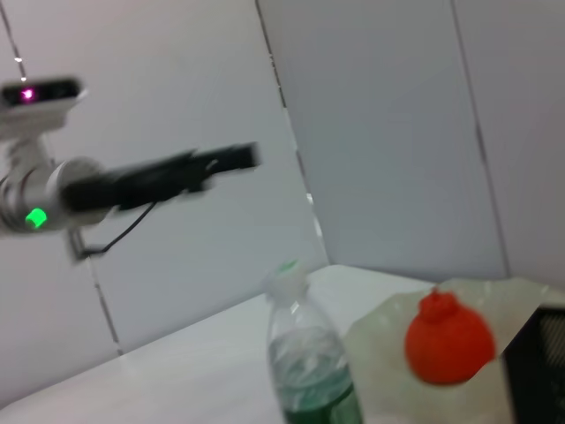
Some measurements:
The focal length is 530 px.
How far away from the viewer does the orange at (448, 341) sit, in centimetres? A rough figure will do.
Somewhere near 49 centimetres.

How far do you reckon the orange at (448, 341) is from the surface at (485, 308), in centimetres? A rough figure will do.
approx 10 centimetres

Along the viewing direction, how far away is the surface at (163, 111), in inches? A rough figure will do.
I'd estimate 34 inches.

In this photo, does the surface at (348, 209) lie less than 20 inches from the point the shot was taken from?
nope

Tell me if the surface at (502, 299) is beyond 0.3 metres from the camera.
yep

